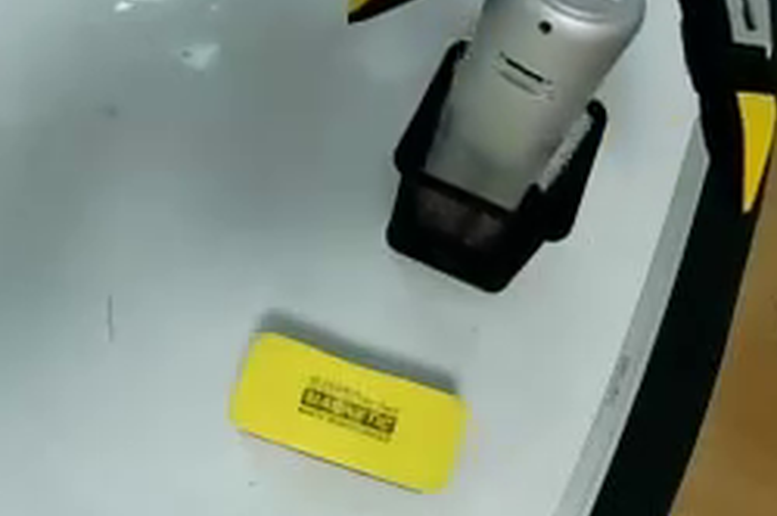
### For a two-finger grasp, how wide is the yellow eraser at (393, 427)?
The yellow eraser at (393, 427): about 4.7 centimetres.

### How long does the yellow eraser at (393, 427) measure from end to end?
10.6 centimetres, roughly.

